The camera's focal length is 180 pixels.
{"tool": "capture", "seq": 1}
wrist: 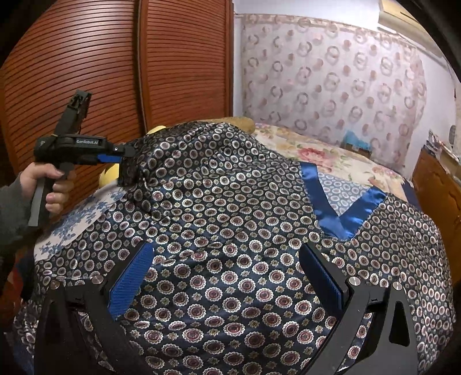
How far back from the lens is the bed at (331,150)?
43.7 inches

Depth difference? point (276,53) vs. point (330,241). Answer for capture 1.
52.3 inches

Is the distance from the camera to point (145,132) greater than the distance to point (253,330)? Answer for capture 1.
Yes

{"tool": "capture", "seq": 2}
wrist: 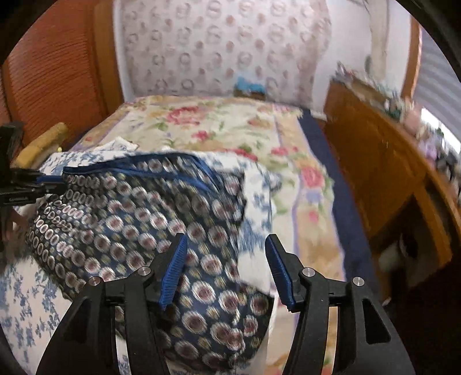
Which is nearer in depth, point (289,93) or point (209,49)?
Point (209,49)

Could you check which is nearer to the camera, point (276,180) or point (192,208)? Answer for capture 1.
Point (192,208)

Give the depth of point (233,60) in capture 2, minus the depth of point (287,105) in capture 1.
-12.6 inches

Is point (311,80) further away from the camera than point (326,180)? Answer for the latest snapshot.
Yes

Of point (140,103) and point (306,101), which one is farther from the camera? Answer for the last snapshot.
Point (306,101)

